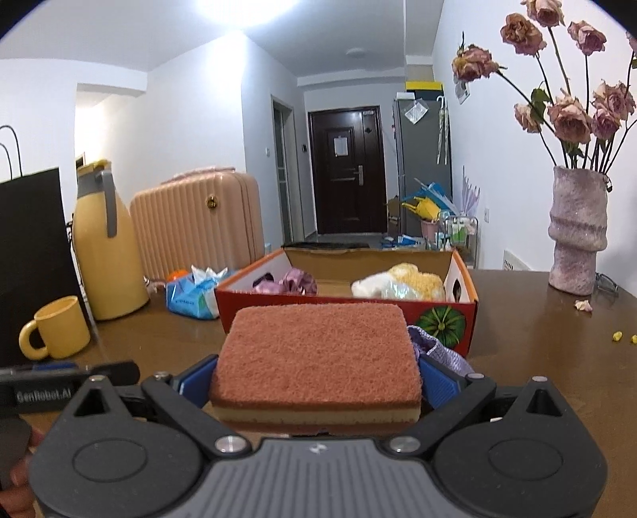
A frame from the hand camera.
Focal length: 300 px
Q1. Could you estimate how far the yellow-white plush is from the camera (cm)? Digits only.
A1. 39

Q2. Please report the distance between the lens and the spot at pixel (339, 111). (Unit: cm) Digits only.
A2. 418

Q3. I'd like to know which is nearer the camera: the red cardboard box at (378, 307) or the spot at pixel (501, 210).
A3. red cardboard box at (378, 307)

